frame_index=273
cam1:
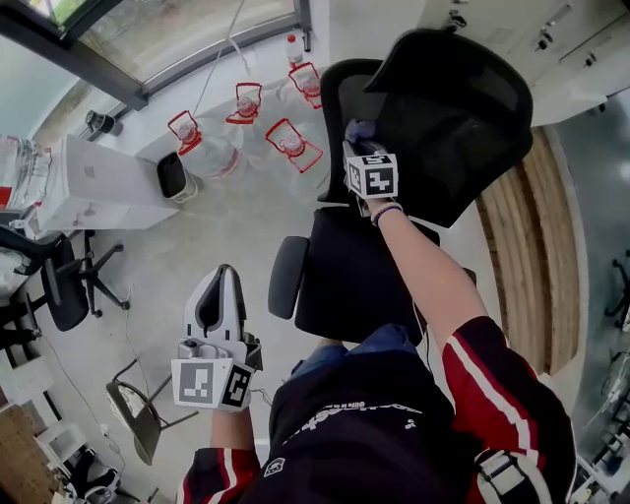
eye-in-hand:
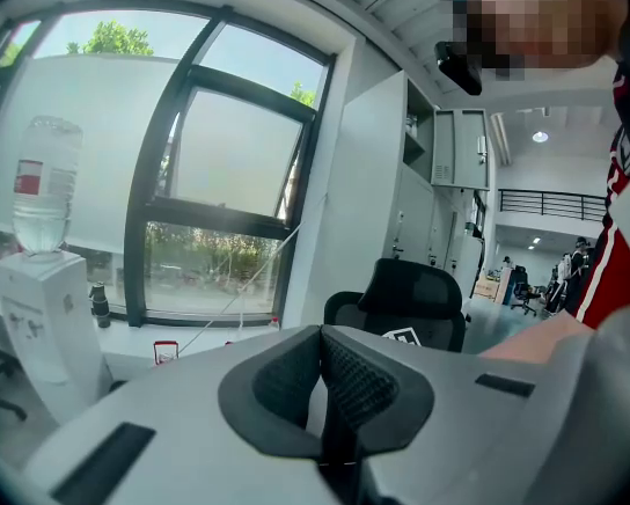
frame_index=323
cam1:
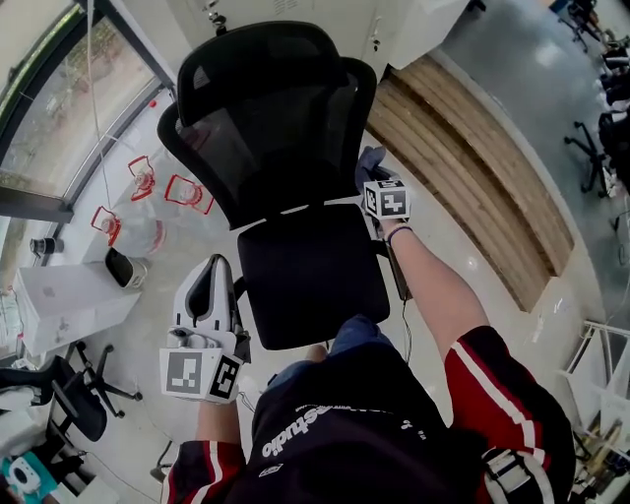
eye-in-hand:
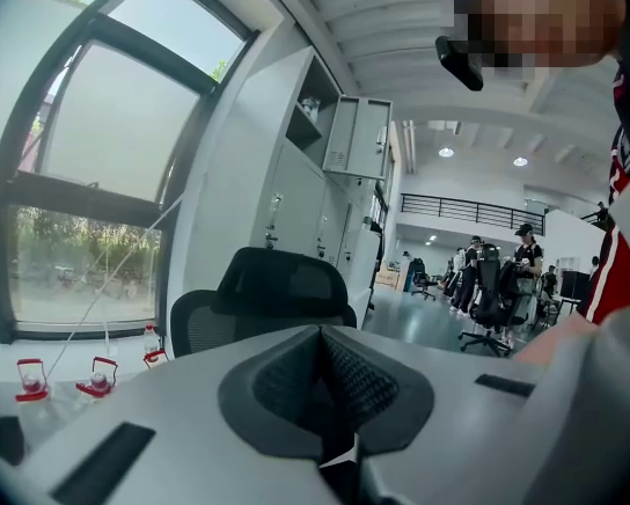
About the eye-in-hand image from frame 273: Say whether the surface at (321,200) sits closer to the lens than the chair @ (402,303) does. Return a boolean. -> False
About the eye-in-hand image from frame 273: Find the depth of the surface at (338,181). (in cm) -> 81.8 cm
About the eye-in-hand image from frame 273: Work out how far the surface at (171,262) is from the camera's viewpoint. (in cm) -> 91.5 cm
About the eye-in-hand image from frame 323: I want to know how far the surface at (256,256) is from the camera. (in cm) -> 42.3 cm
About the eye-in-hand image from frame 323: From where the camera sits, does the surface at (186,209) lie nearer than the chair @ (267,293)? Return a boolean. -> False
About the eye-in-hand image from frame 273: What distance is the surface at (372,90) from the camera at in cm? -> 63.3 cm
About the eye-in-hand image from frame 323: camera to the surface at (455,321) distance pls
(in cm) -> 250.0 cm
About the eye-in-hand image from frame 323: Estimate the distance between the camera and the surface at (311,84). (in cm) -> 61.8 cm
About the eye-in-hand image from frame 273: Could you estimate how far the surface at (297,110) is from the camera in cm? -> 101.1 cm
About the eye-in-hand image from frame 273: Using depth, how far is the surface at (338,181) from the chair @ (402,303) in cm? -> 62.5 cm
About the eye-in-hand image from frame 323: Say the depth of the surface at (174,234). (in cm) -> 82.7 cm
